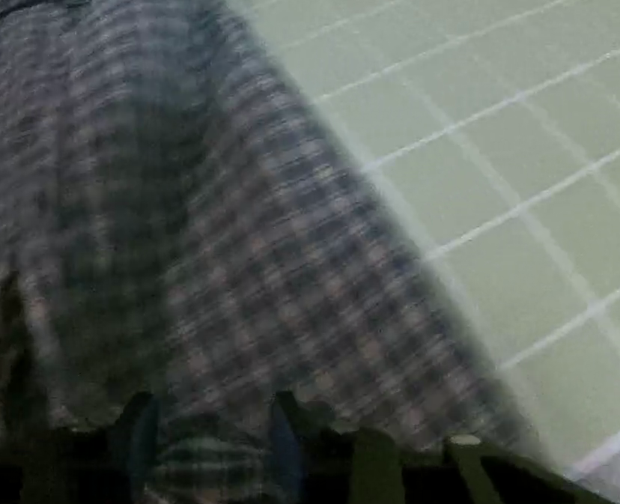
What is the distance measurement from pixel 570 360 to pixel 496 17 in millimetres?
205

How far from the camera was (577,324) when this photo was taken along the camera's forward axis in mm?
208

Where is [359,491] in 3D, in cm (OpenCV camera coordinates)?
(0.8, 3.3, 7.3)

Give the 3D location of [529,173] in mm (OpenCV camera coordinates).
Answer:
(104, -36, 246)

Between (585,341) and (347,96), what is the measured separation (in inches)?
6.60

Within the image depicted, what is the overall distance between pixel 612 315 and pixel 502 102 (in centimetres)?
12.1

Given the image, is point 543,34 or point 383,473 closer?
point 383,473

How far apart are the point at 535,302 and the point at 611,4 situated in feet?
0.726

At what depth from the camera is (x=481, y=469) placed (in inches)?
3.16

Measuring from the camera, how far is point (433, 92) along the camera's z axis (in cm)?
27.8

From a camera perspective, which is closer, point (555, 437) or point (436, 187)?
point (555, 437)

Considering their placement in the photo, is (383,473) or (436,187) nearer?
(383,473)

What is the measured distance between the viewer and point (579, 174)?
0.794ft

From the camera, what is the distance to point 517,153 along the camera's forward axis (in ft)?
0.828

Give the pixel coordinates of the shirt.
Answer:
(84,212)

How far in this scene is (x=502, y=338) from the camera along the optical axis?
210 mm

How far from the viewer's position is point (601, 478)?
0.582ft

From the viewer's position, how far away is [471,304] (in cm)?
21.9
